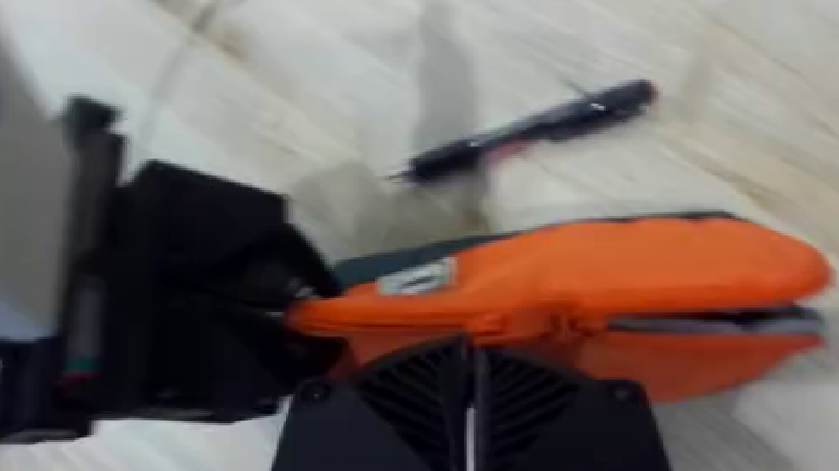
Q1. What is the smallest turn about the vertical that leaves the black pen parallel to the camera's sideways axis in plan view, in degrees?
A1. 15

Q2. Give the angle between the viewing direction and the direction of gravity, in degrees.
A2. 16

